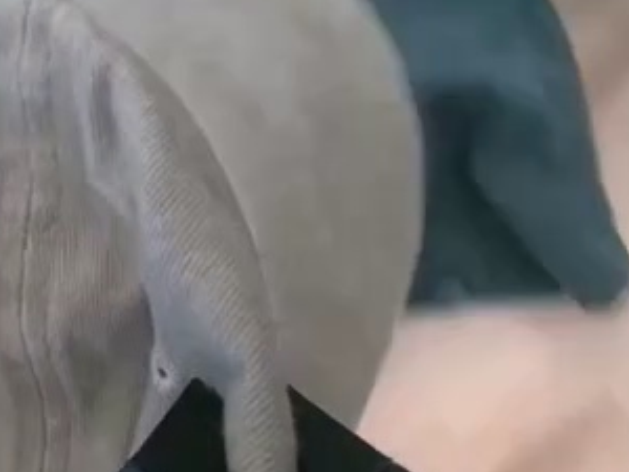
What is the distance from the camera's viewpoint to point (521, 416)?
0.368m

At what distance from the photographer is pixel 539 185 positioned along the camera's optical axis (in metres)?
0.351

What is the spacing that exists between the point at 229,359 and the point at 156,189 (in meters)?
0.029

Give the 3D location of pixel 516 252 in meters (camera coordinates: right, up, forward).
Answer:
(0.099, -0.010, 0.368)

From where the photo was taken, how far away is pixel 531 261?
1.193 ft

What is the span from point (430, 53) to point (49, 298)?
0.896 ft

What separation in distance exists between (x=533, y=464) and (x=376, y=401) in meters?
0.083

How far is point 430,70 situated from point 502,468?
0.665 ft

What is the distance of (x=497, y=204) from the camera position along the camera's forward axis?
35.8 cm

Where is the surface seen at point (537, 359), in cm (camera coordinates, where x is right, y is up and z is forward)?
(11.3, -6.5, 37.6)

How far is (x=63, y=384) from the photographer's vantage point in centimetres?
13.8

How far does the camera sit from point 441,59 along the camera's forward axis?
0.361m

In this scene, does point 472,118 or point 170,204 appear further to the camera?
point 472,118

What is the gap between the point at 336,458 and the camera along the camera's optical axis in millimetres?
76

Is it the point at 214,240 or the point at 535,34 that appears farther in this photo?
the point at 535,34

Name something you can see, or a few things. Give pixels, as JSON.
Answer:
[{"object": "tan hat", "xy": [7, 248]}]

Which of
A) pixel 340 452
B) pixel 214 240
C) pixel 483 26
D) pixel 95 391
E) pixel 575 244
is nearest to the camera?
pixel 340 452

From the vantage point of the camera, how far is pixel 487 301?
0.377 m
